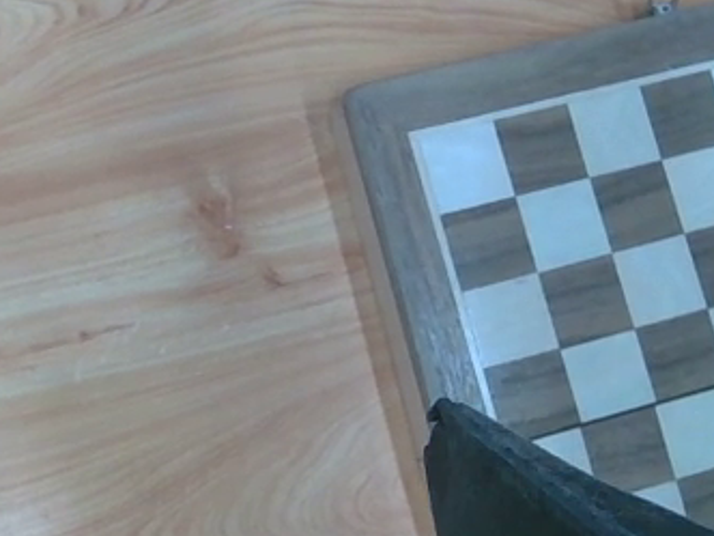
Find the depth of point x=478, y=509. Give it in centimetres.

13.0

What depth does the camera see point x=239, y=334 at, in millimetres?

360

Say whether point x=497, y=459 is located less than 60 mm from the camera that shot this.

No

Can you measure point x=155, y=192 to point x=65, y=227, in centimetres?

3.8

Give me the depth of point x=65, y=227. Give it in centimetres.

34.6

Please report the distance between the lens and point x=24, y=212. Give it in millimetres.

343

